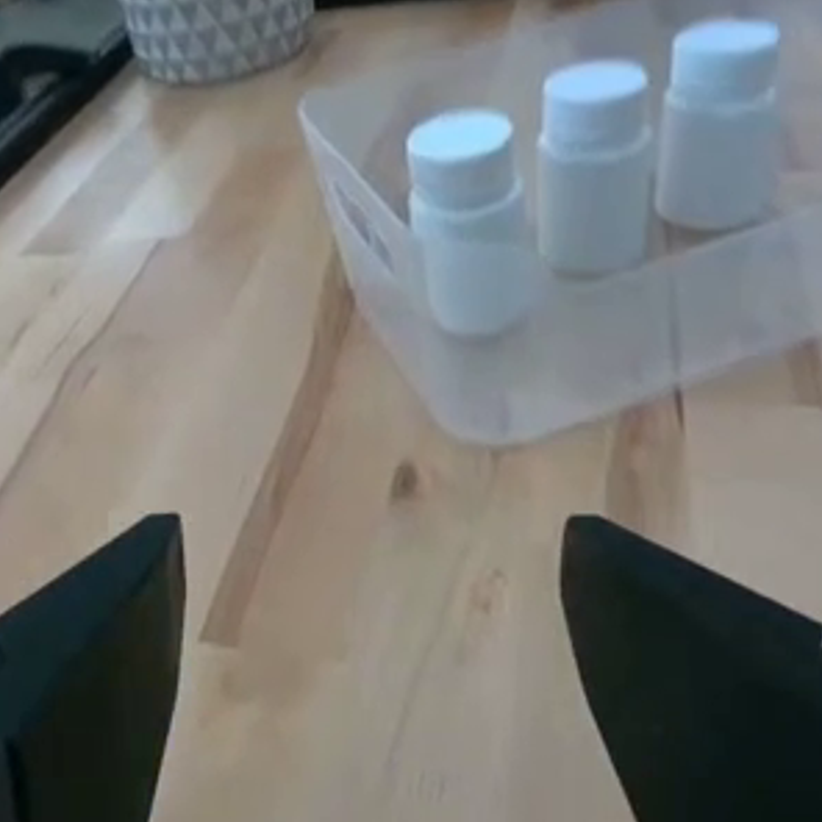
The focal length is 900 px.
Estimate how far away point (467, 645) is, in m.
0.271
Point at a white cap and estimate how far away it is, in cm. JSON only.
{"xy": [726, 51], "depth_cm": 32.0}
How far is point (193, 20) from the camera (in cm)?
59.1
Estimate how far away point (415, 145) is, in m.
0.299
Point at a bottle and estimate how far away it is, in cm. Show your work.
Location: (598, 162)
Endpoints: (540, 168), (651, 168)
Apparent size = 651 - 540 = 111 px
Real size ~ 4.0 cm
Depth = focal length * real size / apparent size = 900 * 4.0 / 111 = 32.4 cm
